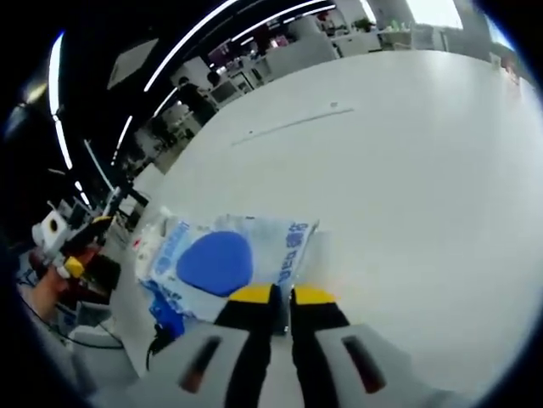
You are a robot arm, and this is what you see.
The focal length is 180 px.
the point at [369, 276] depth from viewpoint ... 11.7 centimetres
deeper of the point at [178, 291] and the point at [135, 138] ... The point at [135, 138]
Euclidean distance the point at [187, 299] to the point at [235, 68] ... 372.7 centimetres
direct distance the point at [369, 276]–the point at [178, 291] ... 18.7 centimetres
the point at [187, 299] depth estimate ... 14.4 centimetres
